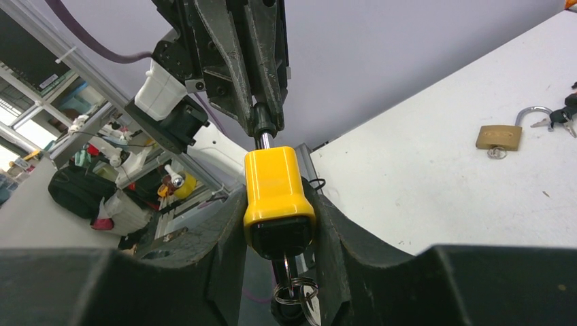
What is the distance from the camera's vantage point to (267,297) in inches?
23.98

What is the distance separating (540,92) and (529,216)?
0.29 meters

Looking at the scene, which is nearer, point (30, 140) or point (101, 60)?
point (101, 60)

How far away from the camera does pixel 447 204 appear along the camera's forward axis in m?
0.54

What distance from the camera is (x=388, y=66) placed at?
768 millimetres

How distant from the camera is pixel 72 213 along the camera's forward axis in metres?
2.27

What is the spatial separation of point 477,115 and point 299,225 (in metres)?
0.67

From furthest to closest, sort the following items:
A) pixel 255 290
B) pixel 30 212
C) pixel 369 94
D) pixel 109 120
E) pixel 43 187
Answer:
pixel 43 187 > pixel 30 212 > pixel 109 120 > pixel 369 94 > pixel 255 290

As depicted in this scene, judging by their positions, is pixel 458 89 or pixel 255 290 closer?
pixel 255 290

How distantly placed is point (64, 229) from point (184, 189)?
5.831 ft

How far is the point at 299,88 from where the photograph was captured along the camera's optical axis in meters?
0.77

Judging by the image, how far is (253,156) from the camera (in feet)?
0.42

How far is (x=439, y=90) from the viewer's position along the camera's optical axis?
0.74 meters

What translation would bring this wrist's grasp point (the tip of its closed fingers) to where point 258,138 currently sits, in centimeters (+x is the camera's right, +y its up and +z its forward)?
(-1.1, 3.1, 0.3)

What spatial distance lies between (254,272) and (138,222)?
7.082 ft

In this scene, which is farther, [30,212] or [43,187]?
[43,187]

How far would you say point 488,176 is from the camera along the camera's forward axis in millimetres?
536

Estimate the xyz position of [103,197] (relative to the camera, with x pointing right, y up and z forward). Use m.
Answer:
(-1.442, -0.274, 2.304)

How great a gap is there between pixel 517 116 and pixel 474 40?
29.0 cm

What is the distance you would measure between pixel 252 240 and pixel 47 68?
2.938ft

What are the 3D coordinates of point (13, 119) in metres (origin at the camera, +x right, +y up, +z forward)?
(-2.053, 0.322, 2.199)

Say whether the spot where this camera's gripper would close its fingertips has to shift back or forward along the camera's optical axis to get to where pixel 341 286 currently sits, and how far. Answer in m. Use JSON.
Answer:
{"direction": "back", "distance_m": 0.076}

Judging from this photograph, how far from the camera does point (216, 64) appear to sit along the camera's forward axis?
196mm

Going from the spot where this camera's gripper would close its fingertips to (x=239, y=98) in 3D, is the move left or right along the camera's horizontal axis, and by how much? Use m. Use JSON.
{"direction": "left", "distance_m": 0.022}

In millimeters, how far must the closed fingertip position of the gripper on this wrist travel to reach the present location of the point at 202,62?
110

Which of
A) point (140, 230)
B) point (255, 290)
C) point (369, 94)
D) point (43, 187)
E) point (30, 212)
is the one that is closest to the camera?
point (255, 290)

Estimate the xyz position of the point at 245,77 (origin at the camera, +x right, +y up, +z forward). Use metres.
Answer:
(-0.022, 0.046, 0.158)
